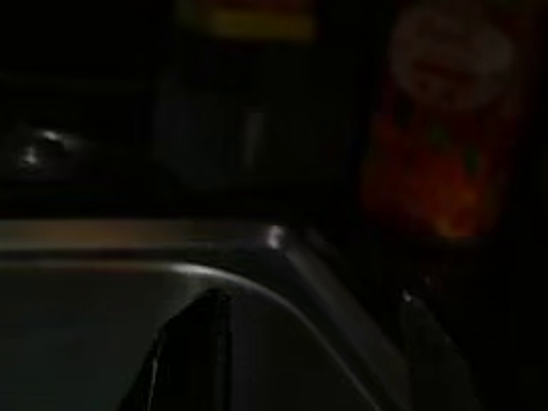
> Does the spot at pixel (146, 389) sit beyond the 0.057 metres mark from the camera? Return JSON.
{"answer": true}
> In terms of depth, which comes first from the camera: the spot at pixel (365, 407) or the spot at pixel (540, 3)? Return JSON.
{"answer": "spot at pixel (365, 407)"}
> The spot at pixel (393, 262) — depth in meters? Roughly is fine. Return JSON.
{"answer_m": 0.48}
> How much distance separates the camera from the spot at pixel (464, 270) in meters? Roughly is fine. Return JSON.
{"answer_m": 0.48}
> camera to the spot at pixel (349, 166) distance pls
(Unit: meters) Roughly is fine. Return JSON.
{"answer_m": 0.56}
> Compute the depth of the spot at pixel (264, 182) in camera coordinates. (Unit: meters) Roughly is fine. Return JSON.
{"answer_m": 0.54}
